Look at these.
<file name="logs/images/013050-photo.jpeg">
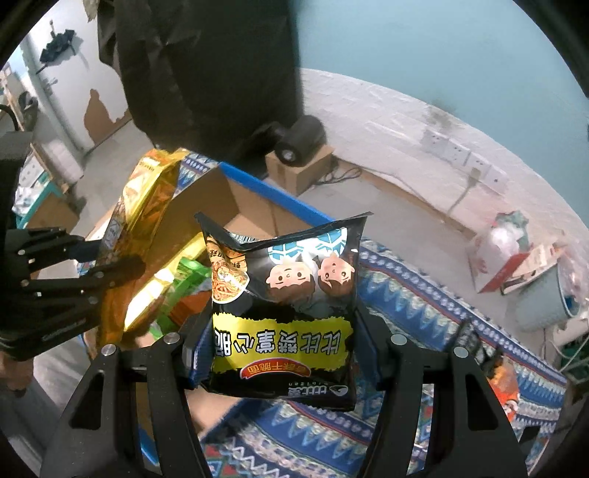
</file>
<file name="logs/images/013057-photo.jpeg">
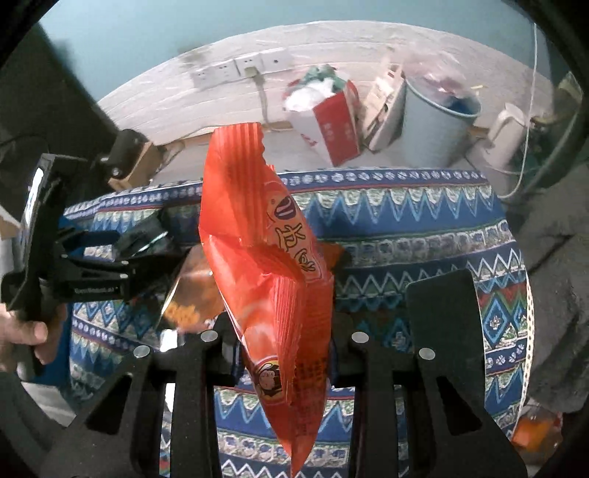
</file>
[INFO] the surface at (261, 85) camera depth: 0.639 meters
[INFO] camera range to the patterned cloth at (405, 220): 0.204 meters
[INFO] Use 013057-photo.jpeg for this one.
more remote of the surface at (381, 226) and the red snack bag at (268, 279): The surface at (381, 226)
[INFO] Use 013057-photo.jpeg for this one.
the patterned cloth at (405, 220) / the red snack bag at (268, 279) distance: 0.181 meters
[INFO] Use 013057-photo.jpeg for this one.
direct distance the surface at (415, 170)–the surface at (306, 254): 0.201 meters
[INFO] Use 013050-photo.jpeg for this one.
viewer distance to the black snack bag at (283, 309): 0.088 meters
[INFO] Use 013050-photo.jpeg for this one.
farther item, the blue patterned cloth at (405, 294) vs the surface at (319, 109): The surface at (319, 109)
